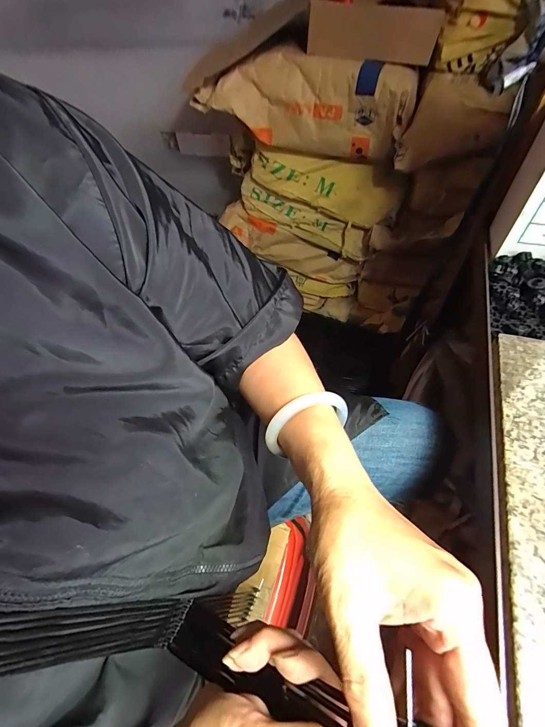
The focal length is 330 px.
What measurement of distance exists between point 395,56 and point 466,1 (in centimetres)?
14.6

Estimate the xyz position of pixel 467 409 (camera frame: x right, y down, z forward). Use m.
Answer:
(0.440, 0.104, 0.737)

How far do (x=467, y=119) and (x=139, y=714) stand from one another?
104.5 cm

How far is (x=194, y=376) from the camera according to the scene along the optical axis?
0.776 feet

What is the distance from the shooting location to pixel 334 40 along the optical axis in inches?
29.80

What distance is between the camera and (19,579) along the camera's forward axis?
14.7 centimetres

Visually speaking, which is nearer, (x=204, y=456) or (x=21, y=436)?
(x=21, y=436)

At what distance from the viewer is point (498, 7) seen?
0.629m

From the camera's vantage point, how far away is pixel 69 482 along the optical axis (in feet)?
0.554

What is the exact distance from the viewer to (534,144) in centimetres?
36.8

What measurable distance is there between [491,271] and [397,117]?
553 mm

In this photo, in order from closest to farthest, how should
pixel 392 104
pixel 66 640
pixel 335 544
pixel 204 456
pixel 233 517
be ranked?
pixel 335 544
pixel 66 640
pixel 204 456
pixel 233 517
pixel 392 104

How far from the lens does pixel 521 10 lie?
624mm

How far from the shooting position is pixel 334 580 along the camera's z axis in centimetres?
15.2

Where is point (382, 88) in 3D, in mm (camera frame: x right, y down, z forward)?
(235, -589, 700)

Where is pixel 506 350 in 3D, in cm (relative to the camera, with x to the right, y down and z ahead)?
(24.3, -1.4, 34.0)

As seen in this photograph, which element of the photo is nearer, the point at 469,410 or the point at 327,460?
the point at 327,460

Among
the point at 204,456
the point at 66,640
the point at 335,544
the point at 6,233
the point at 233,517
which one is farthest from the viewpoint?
the point at 233,517

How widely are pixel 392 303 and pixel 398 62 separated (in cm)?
69.6

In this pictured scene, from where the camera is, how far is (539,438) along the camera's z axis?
0.932ft

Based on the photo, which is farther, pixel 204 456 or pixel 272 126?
pixel 272 126

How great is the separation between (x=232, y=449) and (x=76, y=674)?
16.8 cm

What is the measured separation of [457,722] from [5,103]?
320 mm
